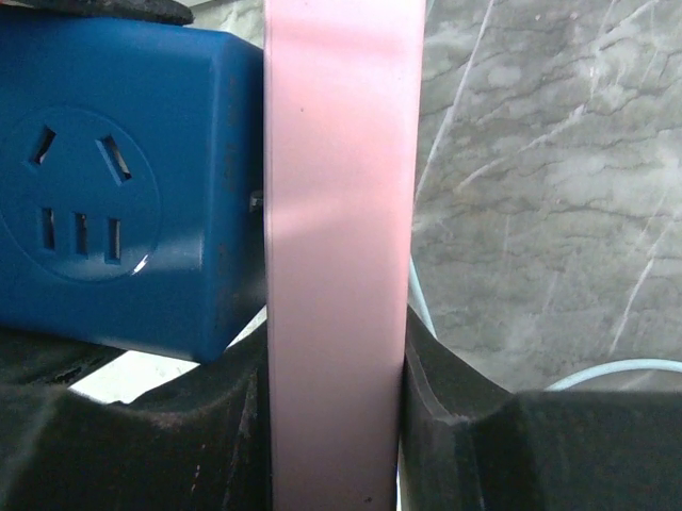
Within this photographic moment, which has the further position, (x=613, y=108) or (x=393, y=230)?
(x=613, y=108)

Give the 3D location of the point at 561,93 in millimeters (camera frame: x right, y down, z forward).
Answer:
(68, -50, 138)

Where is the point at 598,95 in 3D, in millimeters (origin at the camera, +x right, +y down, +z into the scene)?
(77, -48, 133)

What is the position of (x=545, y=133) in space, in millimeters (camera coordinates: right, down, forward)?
(64, -38, 141)

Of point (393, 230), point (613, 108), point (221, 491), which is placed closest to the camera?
point (221, 491)

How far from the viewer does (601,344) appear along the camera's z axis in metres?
0.141

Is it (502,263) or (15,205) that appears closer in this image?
(15,205)

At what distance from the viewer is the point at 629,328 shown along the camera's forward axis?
0.136 meters

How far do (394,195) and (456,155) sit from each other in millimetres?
79

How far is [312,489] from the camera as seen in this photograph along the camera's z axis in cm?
10.0

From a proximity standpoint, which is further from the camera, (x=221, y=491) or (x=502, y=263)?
(x=502, y=263)

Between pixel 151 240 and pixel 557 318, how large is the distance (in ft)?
0.405

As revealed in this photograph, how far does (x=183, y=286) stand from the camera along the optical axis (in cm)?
8.4

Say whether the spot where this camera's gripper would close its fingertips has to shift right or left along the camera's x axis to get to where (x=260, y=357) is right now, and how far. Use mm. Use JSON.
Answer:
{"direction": "left", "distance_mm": 19}

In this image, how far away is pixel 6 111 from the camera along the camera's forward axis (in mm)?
79

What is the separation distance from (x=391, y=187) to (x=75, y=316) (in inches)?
2.49

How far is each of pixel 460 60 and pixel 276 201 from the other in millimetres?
99

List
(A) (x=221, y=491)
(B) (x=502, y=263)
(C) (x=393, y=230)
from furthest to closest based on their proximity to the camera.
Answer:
(B) (x=502, y=263)
(C) (x=393, y=230)
(A) (x=221, y=491)

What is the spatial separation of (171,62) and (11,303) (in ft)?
0.179

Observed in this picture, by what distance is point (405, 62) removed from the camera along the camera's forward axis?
3.15 inches

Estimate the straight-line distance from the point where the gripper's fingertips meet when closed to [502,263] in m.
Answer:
0.054

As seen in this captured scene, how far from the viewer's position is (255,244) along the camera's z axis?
0.315ft

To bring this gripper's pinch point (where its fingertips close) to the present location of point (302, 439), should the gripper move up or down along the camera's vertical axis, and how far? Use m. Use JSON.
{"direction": "down", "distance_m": 0.021}

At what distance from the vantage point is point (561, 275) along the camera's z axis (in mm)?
144

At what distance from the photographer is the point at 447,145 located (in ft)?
0.514

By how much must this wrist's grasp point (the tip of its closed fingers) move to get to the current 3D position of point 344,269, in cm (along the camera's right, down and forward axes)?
(-0.2, -1.5, -6.0)

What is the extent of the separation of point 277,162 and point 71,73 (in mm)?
35
